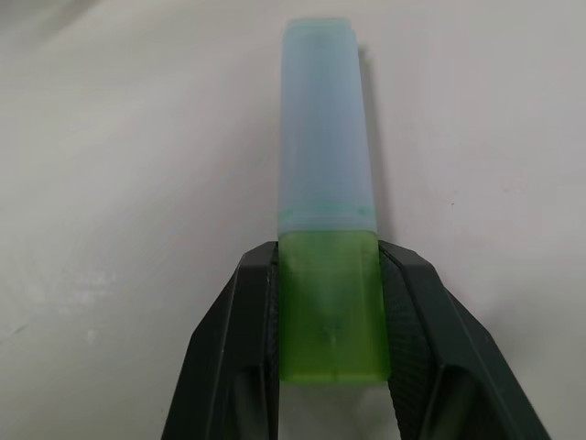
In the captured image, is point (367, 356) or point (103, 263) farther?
point (103, 263)

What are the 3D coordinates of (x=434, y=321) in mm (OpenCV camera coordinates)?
(25, 18, 62)

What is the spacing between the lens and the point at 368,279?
0.08 m

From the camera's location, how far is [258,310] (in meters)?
0.07

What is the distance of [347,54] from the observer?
0.11m

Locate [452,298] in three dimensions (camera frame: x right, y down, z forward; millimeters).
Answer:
(30, 15, 67)

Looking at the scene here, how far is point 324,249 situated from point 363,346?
0.02 meters

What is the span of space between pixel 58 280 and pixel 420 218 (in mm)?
108

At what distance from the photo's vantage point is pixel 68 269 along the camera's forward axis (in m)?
0.11

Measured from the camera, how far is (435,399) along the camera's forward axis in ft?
0.20

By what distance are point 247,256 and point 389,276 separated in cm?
3.1

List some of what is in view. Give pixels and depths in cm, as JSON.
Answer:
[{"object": "green cap", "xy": [331, 313], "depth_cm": 7.8}]

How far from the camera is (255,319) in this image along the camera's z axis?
0.06 m

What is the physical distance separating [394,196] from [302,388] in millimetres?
59

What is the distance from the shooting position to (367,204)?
0.298 feet

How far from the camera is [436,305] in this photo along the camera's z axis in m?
0.07

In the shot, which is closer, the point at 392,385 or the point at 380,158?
the point at 392,385
